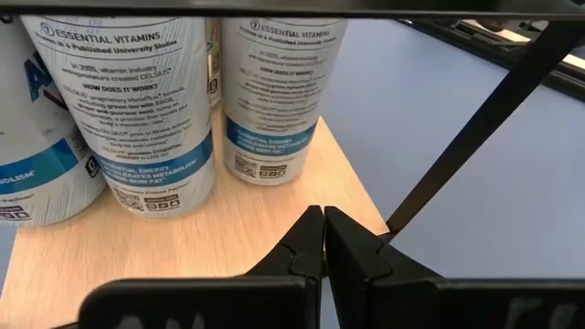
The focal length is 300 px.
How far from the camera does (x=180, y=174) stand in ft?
0.488

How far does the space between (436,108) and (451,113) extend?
0.062ft

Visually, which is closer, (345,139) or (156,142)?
(156,142)

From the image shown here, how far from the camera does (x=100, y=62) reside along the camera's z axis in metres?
0.094

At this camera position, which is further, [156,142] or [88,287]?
[88,287]

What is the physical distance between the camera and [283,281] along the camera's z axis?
0.035 m

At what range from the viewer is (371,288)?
57 mm

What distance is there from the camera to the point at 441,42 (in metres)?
0.500

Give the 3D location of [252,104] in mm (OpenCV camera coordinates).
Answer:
(-21, -31, 146)

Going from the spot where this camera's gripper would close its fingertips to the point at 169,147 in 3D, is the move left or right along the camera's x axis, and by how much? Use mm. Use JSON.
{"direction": "left", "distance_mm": 66}

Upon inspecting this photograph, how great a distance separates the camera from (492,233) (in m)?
0.261

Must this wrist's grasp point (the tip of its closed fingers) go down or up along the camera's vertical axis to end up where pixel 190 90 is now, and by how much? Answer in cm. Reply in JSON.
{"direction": "up", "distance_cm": 5.0}

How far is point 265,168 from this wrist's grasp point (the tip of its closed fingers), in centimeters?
8.1

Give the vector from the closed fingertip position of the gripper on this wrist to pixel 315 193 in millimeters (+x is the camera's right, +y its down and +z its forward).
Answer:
(4, -1, 95)

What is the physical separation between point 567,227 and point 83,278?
38.8 cm

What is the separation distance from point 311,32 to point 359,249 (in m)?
0.084

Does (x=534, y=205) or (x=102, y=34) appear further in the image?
(x=534, y=205)

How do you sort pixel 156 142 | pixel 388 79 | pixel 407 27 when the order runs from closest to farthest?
pixel 156 142
pixel 388 79
pixel 407 27

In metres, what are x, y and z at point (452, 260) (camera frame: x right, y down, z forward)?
(0.126, 0.075, 0.237)

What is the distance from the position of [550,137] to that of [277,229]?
0.390m

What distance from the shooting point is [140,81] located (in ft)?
0.339

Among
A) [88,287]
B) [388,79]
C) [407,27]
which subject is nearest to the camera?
[88,287]

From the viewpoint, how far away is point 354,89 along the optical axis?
368mm

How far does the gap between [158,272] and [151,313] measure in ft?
0.453

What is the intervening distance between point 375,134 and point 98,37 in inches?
10.75

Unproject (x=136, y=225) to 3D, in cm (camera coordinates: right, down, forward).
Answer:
(-9.1, 3.4, 17.0)

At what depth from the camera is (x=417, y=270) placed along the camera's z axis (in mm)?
61
